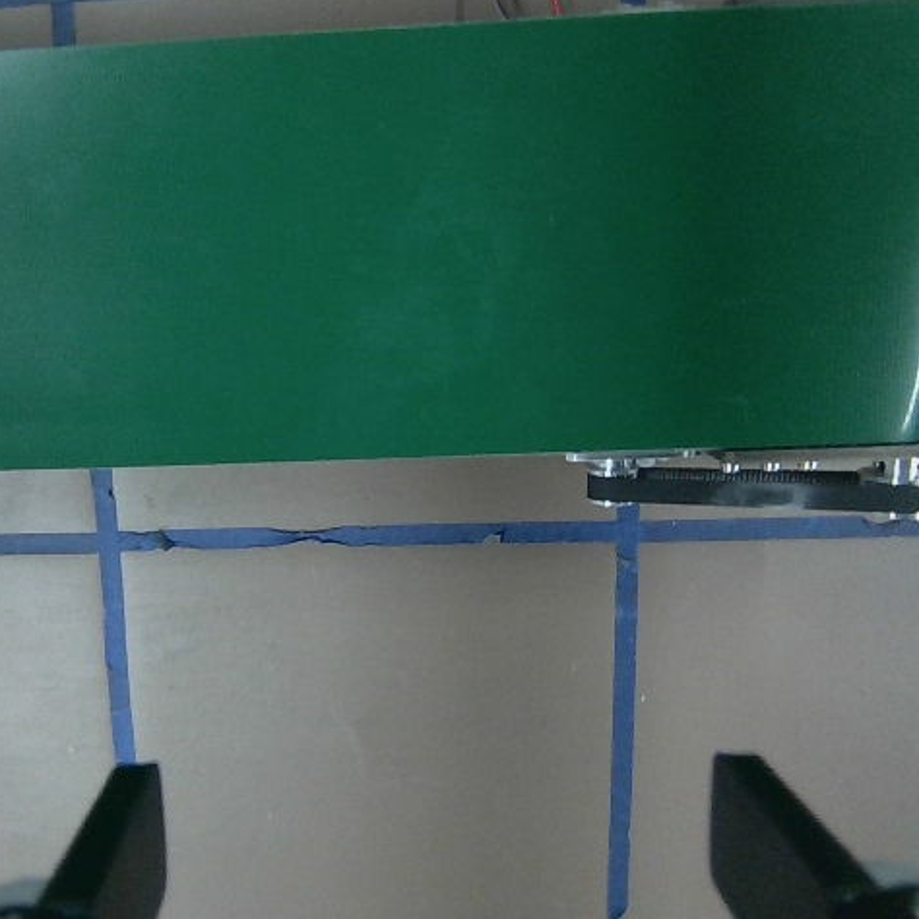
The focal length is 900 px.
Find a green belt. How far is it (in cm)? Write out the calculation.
Pixel: (322, 241)
Endpoints: (341, 34), (362, 456)
Span in the image = √((362 - 341)² + (456 - 34)²) = 423 px
True span ≈ 14.8 cm
Depth = focal length · true span / span in the image = 900 · 14.8 / 423 = 31.5 cm
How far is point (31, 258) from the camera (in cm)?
33.0
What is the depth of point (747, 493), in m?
0.35
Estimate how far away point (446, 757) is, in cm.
43.0
